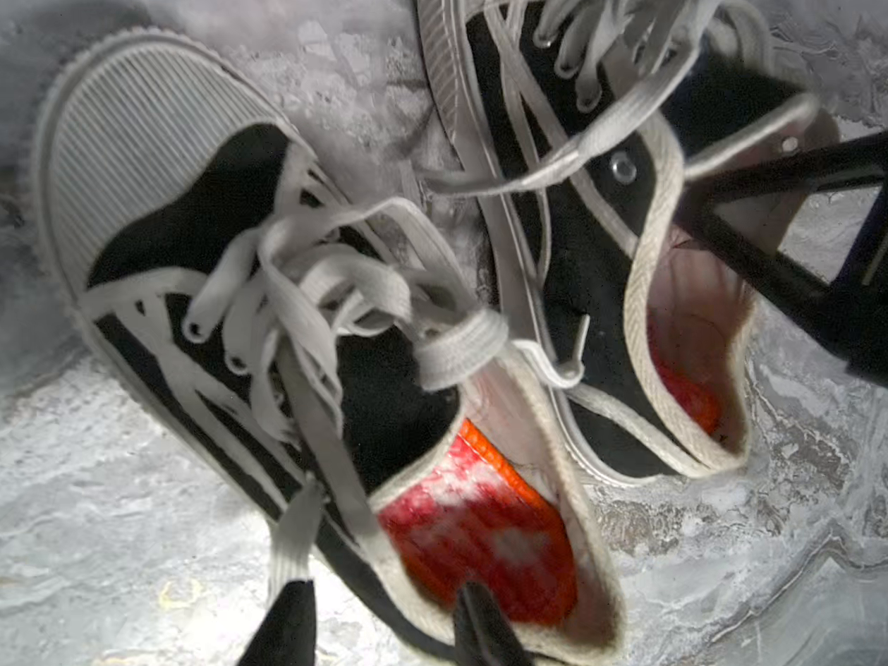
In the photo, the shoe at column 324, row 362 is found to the left of the gripper.
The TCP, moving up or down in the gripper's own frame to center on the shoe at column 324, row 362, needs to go 32 mm up.
